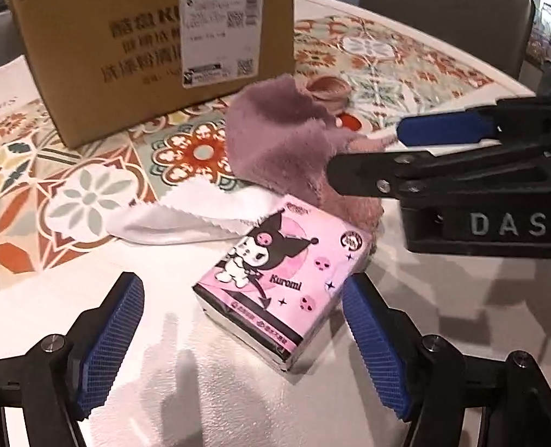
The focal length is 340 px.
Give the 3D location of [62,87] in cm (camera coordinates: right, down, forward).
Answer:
(-15.8, -10.0, 19.7)

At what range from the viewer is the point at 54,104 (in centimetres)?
20.3

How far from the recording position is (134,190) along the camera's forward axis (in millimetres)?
212

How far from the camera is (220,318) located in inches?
5.62

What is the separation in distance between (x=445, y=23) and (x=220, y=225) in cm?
52.3

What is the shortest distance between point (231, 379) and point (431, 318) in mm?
102

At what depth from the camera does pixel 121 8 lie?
0.182 metres

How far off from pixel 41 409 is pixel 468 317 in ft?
0.603

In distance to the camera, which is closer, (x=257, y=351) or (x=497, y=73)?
(x=257, y=351)

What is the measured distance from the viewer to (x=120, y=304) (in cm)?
9.3

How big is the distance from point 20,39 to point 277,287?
9.29 inches

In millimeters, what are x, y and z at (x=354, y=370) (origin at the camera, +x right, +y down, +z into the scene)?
(37, 67, 140)

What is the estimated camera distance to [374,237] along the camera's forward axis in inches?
7.26

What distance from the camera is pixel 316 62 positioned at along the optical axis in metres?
0.342

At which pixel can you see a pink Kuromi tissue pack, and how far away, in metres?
[285, 283], 0.138 metres

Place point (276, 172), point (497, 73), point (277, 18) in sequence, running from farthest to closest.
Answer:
point (497, 73) > point (277, 18) > point (276, 172)

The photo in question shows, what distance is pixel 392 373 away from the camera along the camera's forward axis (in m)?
0.077

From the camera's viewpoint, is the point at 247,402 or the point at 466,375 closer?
the point at 466,375
